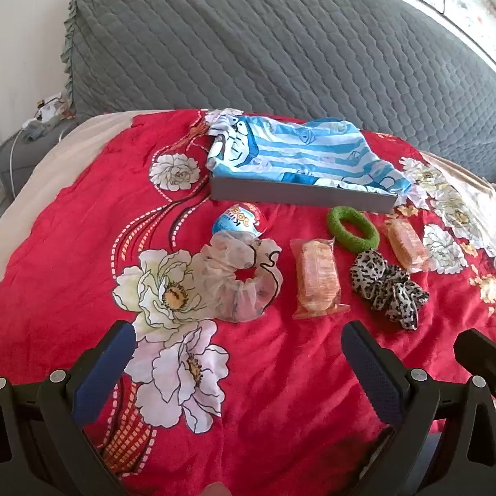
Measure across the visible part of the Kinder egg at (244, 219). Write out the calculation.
True size ≈ 4.8 cm
Opposite edges: (219, 217), (260, 221)
Apparent size = sqrt((260 - 219)^2 + (221 - 217)^2) = 41 px
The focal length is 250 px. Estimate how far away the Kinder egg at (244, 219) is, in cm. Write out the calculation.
Distance from the camera = focal length * true size / apparent size = 250 * 4.8 / 41 = 29.3 cm
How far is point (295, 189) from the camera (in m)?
0.335
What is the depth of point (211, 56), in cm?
53.3
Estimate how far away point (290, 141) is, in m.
0.483
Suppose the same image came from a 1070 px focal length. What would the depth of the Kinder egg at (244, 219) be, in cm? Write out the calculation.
Distance from the camera = focal length * true size / apparent size = 1070 * 4.8 / 41 = 125.3 cm
